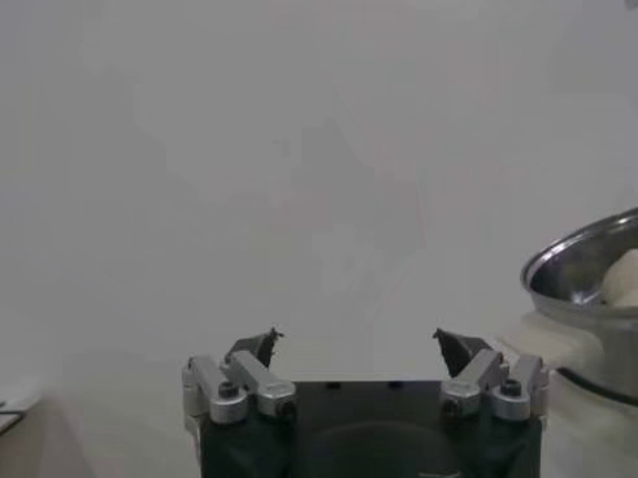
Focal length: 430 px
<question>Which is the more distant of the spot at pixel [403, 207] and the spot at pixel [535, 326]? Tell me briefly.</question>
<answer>Looks like the spot at pixel [403, 207].</answer>
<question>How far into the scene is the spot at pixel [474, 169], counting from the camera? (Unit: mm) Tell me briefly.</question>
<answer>643 mm from the camera.</answer>
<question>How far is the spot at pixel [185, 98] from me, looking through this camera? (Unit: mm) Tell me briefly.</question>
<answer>It's roughly 601 mm from the lens.</answer>
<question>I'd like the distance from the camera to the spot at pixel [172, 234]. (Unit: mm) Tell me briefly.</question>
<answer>Its depth is about 619 mm.</answer>
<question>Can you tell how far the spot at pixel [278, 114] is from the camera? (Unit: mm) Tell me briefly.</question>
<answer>Depth: 616 mm.</answer>
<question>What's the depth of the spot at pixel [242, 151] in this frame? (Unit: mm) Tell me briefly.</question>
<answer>I'd say 616 mm.</answer>
